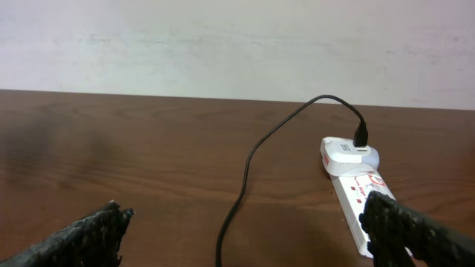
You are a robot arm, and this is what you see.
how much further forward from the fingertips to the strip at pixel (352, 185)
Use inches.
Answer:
7 inches
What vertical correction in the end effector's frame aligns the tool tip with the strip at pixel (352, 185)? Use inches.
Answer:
5 inches down
